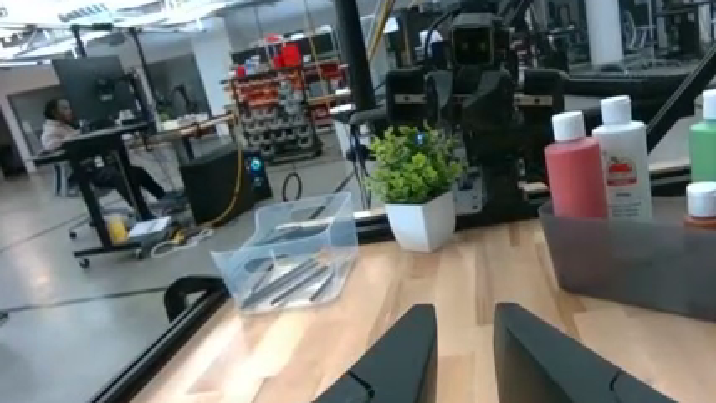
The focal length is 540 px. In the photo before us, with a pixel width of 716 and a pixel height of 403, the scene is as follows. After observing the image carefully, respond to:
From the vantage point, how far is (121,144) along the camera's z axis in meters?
4.048

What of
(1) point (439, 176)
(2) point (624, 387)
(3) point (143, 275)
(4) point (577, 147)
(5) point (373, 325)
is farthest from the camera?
(3) point (143, 275)

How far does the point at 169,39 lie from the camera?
531.7 centimetres

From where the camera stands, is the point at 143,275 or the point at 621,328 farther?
the point at 143,275

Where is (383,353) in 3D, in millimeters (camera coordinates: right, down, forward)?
(4, 23, 79)

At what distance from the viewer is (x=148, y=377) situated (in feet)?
1.790

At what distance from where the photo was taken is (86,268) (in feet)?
14.383

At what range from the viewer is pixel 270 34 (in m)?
5.311

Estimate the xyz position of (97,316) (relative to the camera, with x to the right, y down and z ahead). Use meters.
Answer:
(-1.537, 0.692, 3.359)

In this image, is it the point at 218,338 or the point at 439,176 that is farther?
the point at 439,176

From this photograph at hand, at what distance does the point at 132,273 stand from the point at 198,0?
264.1 cm

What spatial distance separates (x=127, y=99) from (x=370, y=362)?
15.157ft

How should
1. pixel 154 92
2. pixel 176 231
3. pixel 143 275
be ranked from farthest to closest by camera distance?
pixel 154 92
pixel 176 231
pixel 143 275

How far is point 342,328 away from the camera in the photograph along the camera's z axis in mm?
551

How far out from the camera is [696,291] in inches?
15.74

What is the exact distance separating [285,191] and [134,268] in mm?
1248

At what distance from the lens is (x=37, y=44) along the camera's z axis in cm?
543.3

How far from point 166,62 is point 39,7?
1.130 meters

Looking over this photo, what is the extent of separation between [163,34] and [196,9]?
0.394 metres

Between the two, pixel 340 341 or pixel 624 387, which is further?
pixel 340 341

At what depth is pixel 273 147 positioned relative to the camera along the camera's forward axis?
17.280ft

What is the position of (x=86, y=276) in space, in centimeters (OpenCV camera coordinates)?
(-198.6, 56.1, 417.8)

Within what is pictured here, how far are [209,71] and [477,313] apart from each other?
5178mm
